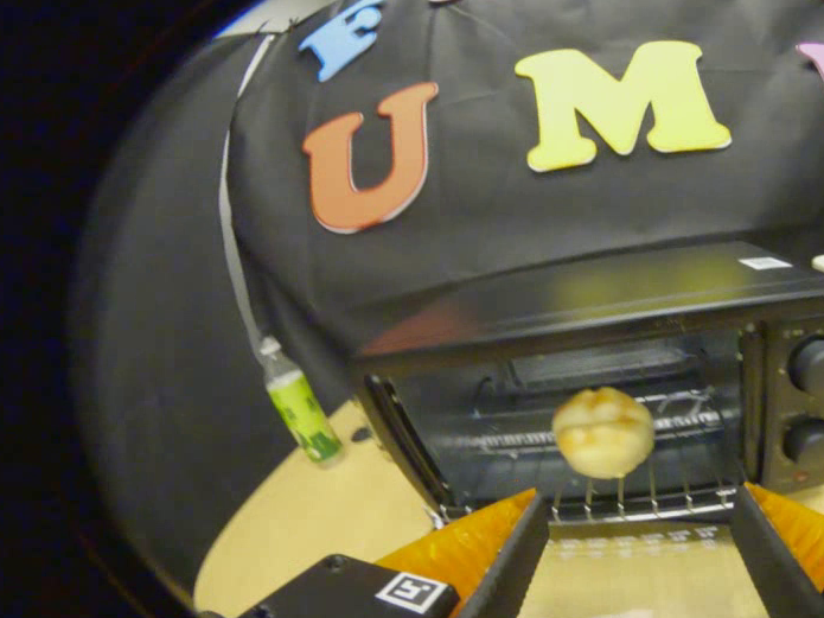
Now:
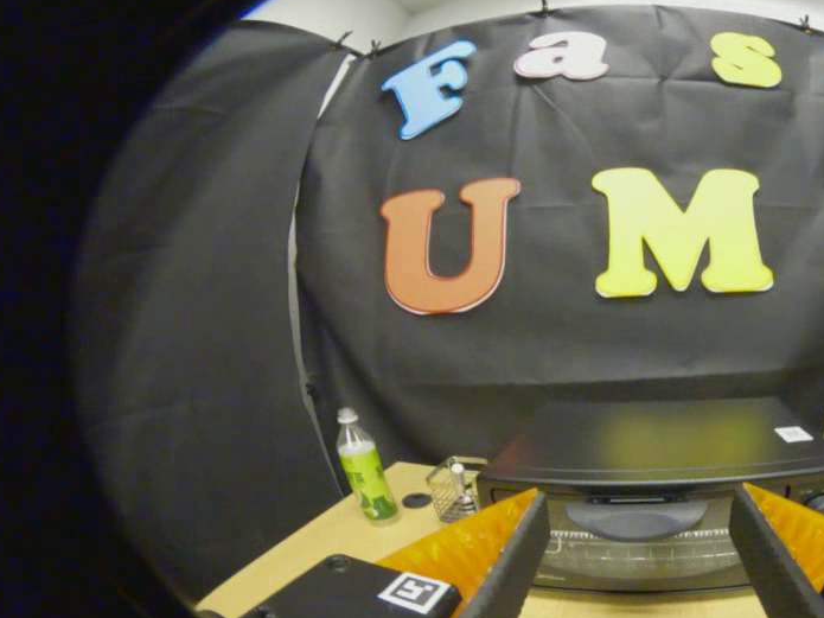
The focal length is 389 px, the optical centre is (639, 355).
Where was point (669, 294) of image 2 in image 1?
[612, 160]
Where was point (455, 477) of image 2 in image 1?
hidden
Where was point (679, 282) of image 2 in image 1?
[623, 146]
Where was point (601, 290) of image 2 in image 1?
[535, 164]
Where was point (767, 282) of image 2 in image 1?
[724, 139]
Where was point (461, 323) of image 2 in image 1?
[391, 230]
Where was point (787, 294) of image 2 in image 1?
[749, 150]
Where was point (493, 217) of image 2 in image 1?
[413, 121]
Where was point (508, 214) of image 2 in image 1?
[427, 114]
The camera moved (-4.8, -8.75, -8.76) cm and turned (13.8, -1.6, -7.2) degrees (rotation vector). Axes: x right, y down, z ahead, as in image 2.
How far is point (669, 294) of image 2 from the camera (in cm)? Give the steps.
Same point in image 1: (612, 160)
Lens distortion: too large to triangulate
Depth ≈ 71.2 cm
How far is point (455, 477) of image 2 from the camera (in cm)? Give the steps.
Same point in image 1: hidden, so can't triangulate
Depth ≈ 42.5 cm
